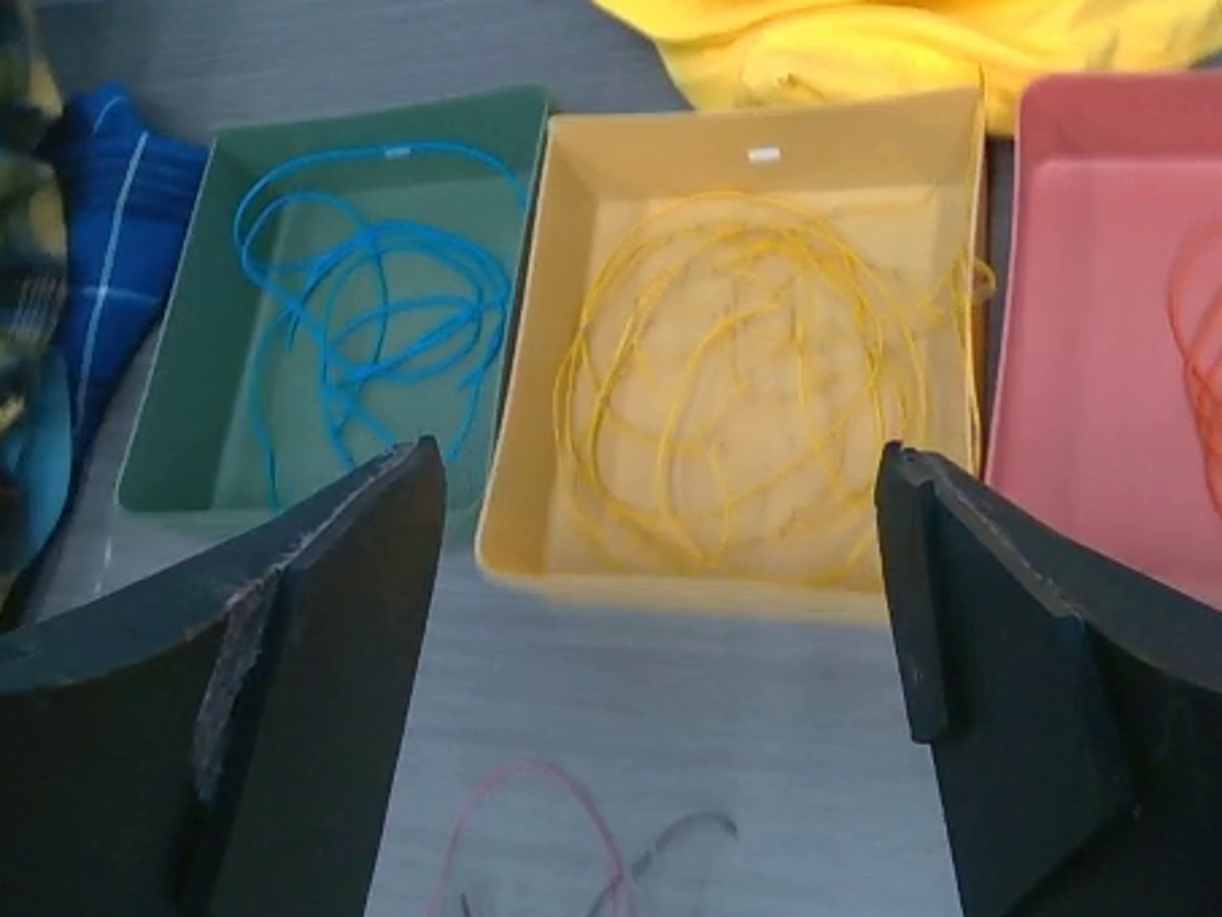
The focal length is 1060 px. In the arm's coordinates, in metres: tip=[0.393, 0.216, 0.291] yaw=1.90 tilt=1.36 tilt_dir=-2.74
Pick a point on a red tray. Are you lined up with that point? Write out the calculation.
Red tray: pixel (1142, 165)
Spot straight below the gripper: (907, 727)
Offset right in the picture: about 0.118 m
Offset up in the picture: about 0.214 m
Picture right, in the arm's axes = (cos(yaw), sin(yaw)) = (cos(1.90), sin(1.90)) = (-0.323, 0.946)
Picture up, in the arm's axes = (-sin(yaw), cos(yaw)) = (-0.946, -0.323)
Move = offset right * picture right + offset up * picture up = 0.118 * (-0.323, 0.946) + 0.214 * (-0.946, -0.323) = (-0.241, 0.043) m
Goal = tip + move = (0.393, 0.216) + (-0.241, 0.043) = (0.152, 0.259) m
Distance to move = sqrt((-0.241)^2 + 0.043^2) = 0.245 m
Lined up (within 0.02 m)? 0.245 >= 0.02, so no
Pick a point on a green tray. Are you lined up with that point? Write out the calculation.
Green tray: pixel (195, 473)
Spot straight below the gripper: (907, 727)
Offset right in the picture: about -0.317 m
Offset up in the picture: about 0.122 m
Picture right, in the arm's axes = (cos(yaw), sin(yaw)) = (cos(1.90), sin(1.90)) = (-0.323, 0.946)
Picture up, in the arm's axes = (-sin(yaw), cos(yaw)) = (-0.946, -0.323)
Move = offset right * picture right + offset up * picture up = -0.317 * (-0.323, 0.946) + 0.122 * (-0.946, -0.323) = (-0.013, -0.339) m
Goal = tip + move = (0.393, 0.216) + (-0.013, -0.339) = (0.380, -0.123) m
Distance to move = sqrt((-0.013)^2 + (-0.339)^2) = 0.339 m
Lined up (within 0.02 m)? 0.339 >= 0.02, so no
